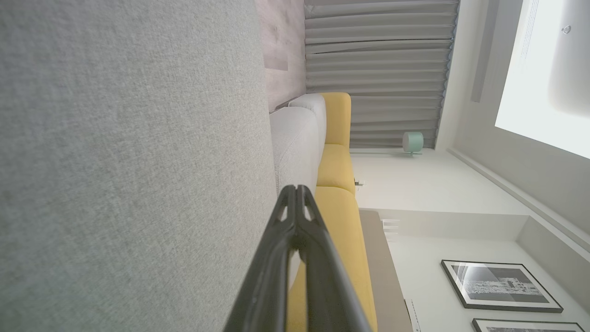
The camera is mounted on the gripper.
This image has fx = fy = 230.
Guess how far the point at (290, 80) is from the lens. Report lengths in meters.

2.30 metres.

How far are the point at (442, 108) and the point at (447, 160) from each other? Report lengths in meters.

0.81 metres.

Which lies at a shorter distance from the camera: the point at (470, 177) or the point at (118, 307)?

The point at (118, 307).

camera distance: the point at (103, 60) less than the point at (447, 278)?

Yes.

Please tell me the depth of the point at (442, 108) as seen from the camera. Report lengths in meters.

3.26 metres.

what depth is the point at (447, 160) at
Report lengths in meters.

3.09 metres.

